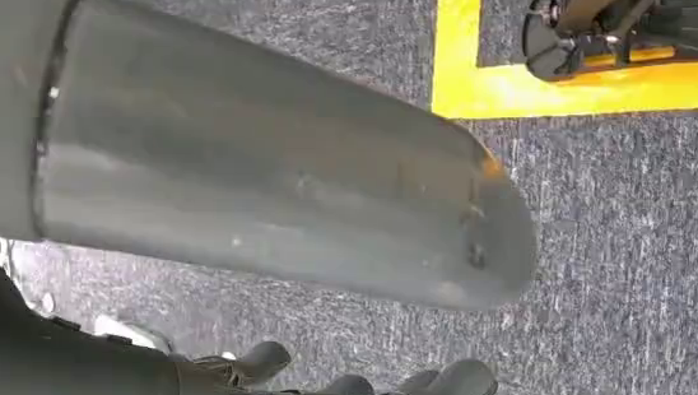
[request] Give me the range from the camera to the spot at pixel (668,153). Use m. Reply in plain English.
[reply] The spot at pixel (668,153) is at a depth of 0.543 m.
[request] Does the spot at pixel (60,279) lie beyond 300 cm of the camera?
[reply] no
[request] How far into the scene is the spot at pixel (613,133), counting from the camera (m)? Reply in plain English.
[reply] The camera is separated from the spot at pixel (613,133) by 0.576 m.
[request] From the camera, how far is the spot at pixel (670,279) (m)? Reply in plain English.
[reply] From where the picture was taken, the spot at pixel (670,279) is about 0.533 m away.
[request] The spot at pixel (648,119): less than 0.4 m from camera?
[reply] no
